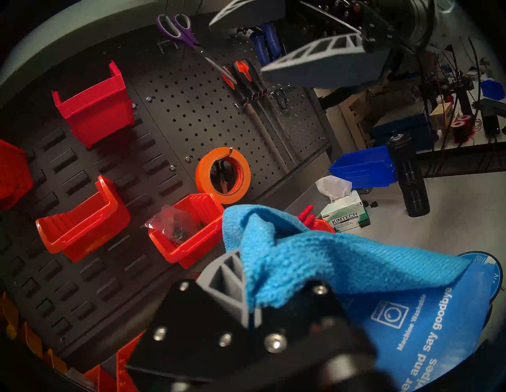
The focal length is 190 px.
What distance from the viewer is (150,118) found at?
37.9 centimetres

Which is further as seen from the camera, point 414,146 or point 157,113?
point 414,146

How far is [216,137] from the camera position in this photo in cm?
44.8

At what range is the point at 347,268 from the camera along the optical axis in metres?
0.099

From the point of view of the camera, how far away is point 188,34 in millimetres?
331

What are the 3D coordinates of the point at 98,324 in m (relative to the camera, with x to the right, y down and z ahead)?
(-0.309, 0.256, 0.310)

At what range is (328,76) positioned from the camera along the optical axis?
10.5 centimetres

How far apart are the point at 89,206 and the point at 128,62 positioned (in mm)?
313

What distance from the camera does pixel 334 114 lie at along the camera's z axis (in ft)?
2.713

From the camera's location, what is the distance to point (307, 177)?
575 millimetres

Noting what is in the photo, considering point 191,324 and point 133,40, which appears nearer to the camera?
point 191,324

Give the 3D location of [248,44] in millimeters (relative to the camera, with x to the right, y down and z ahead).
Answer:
(-10, -434, 499)

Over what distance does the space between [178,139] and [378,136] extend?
30.86 inches

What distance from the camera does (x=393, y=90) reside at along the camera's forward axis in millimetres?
843

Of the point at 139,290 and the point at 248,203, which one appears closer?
the point at 139,290

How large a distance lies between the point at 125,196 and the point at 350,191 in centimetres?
58.7

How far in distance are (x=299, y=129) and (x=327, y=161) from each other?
0.543ft

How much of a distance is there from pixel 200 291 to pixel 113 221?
0.676ft

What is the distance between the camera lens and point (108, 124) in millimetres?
291

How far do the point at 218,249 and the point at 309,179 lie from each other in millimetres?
340

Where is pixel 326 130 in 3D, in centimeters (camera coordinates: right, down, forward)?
(25.2, -22.4, 63.2)

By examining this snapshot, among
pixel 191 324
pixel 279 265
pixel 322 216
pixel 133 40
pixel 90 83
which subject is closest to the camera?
pixel 191 324

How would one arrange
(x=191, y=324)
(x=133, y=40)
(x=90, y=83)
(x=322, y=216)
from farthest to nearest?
(x=322, y=216)
(x=133, y=40)
(x=90, y=83)
(x=191, y=324)
